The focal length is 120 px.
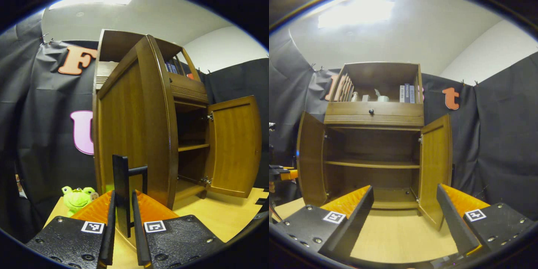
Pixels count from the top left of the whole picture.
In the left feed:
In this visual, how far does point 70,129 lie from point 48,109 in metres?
0.187

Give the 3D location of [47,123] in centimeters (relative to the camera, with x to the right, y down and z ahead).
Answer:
(-45.5, -7.2, 50.4)

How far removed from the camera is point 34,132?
43.4 cm

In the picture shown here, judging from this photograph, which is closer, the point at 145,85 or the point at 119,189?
the point at 119,189

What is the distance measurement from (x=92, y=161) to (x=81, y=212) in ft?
2.158

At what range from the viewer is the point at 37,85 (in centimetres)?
43.6

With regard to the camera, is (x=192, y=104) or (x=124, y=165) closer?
(x=124, y=165)

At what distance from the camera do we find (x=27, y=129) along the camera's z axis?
1.305 feet

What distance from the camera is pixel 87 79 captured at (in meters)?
0.678

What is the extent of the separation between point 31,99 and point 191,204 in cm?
108.2

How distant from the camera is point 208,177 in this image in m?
0.516

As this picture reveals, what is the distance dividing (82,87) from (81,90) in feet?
0.064

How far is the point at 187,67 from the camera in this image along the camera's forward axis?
99.3 cm

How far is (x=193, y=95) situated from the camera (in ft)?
1.518

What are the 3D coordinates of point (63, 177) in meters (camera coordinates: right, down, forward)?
(-0.414, 0.292, 0.575)

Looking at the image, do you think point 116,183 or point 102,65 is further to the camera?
point 102,65

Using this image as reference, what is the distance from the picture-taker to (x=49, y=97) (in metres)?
0.509
